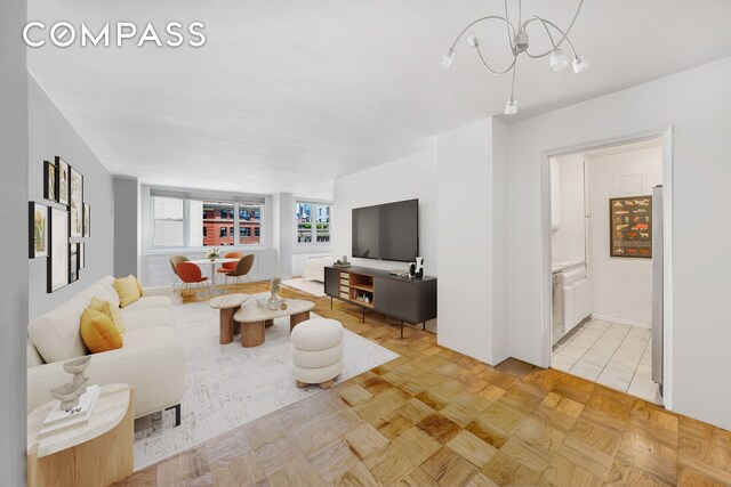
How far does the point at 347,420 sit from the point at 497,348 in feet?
5.72

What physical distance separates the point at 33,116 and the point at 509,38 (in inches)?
130

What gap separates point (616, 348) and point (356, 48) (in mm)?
4109

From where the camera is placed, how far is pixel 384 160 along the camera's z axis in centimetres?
444

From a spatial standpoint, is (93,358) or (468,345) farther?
(468,345)

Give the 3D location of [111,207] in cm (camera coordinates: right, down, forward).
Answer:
(-477, -69, 514)

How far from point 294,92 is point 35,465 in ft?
8.36

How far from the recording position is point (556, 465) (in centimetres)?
160

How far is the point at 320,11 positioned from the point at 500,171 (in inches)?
88.6

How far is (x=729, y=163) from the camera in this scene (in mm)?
1877

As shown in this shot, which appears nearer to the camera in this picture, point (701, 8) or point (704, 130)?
point (701, 8)

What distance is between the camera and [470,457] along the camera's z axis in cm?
165

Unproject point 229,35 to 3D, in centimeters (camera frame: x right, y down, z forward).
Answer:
(-81, -123, 162)

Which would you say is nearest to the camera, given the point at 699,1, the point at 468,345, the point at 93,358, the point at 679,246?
the point at 699,1

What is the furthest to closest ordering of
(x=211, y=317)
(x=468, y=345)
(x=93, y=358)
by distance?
(x=211, y=317) → (x=468, y=345) → (x=93, y=358)

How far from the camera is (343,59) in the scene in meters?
1.85

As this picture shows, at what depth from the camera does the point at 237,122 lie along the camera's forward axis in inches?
114

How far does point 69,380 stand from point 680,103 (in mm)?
4430

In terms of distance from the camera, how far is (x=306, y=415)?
203 centimetres

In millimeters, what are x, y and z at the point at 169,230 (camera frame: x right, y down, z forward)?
(-4952, -318, 6930)

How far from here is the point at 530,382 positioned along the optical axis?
8.15 feet

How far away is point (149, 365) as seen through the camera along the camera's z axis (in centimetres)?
179
